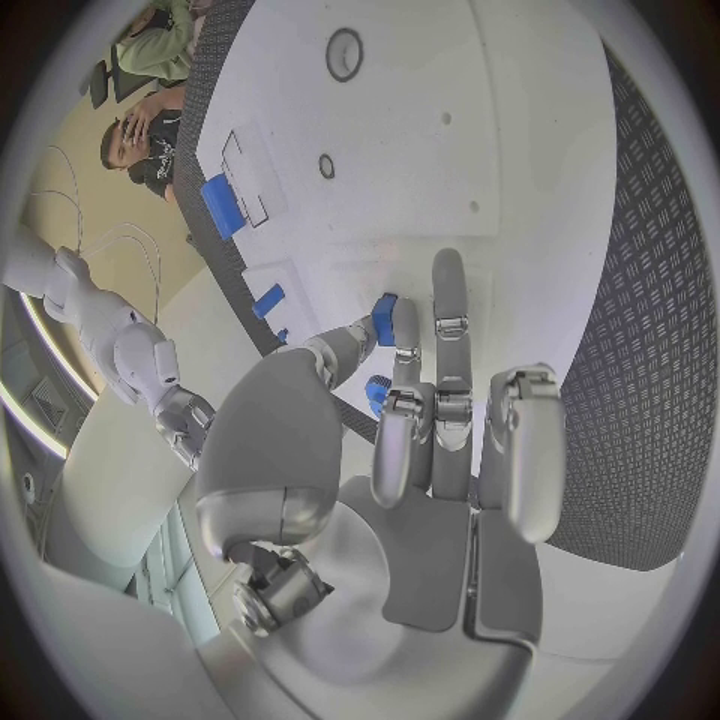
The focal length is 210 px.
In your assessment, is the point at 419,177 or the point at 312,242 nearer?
the point at 419,177

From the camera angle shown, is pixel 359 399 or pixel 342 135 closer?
pixel 342 135

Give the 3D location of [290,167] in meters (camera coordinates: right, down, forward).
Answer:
(-0.052, -0.110, 0.112)

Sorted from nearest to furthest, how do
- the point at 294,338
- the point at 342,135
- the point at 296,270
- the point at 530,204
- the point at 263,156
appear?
the point at 530,204 < the point at 342,135 < the point at 263,156 < the point at 296,270 < the point at 294,338

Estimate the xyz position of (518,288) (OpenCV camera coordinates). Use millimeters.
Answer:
(73, -29, 78)

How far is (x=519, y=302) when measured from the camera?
81 mm

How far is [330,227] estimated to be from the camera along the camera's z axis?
12.4 centimetres

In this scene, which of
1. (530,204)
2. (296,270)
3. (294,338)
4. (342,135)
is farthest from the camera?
(294,338)

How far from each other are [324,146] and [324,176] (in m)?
0.015

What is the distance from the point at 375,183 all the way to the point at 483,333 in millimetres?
87

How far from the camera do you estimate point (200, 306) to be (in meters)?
1.100

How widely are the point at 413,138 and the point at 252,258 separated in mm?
255

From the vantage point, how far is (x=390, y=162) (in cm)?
7.6

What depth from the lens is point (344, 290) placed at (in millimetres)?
161

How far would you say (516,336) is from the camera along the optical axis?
3.66 inches

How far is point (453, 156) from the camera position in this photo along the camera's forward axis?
6.0 cm

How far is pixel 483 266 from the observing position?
0.083m

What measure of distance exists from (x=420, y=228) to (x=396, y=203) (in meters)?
0.016

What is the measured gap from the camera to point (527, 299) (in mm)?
78

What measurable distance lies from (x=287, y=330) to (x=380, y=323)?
0.198m

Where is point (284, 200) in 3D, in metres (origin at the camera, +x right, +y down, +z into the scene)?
(-0.065, -0.106, 0.137)

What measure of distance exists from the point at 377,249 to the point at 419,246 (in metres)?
0.028
